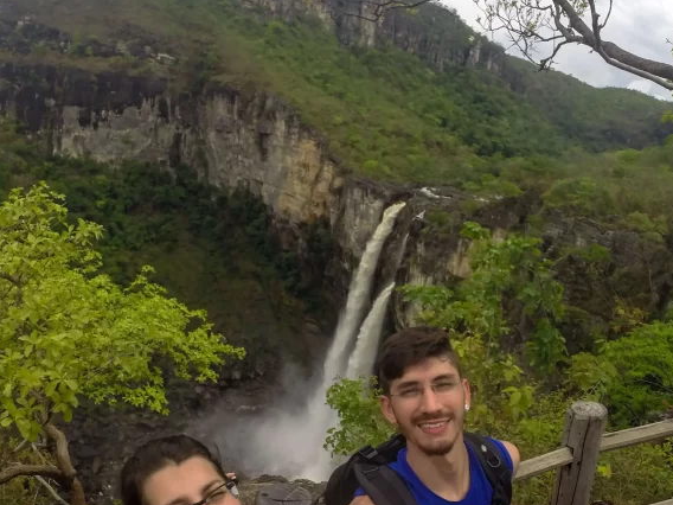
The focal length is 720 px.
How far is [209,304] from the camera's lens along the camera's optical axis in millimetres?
36359

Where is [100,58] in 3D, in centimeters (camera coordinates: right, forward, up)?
(-1507, 5003, 1236)

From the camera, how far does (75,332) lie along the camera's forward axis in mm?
3357

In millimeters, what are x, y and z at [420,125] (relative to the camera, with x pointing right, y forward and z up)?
(5016, 43021, 7440)

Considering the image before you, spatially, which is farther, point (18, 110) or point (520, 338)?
point (18, 110)

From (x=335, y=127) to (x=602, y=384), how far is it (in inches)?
1111

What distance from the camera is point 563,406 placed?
8854 mm

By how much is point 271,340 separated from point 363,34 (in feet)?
117

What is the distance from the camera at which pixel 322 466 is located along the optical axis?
23.6 meters

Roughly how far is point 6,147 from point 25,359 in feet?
142

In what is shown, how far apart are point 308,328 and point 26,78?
25042mm

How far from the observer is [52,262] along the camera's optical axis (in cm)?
623

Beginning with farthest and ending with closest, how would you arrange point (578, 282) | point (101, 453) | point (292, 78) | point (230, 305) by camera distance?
point (292, 78), point (230, 305), point (101, 453), point (578, 282)

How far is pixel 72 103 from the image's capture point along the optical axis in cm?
4611

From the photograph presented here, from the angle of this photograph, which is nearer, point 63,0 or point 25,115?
point 25,115

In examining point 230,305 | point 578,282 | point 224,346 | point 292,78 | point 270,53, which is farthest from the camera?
point 270,53

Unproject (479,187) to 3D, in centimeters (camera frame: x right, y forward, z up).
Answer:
(519, 2591, 231)

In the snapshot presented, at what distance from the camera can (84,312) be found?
172 inches

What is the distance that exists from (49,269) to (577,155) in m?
40.3

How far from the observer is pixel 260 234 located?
39568 mm

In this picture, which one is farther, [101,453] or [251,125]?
[251,125]

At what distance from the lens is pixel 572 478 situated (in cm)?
282

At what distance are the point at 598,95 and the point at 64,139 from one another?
42.2 m
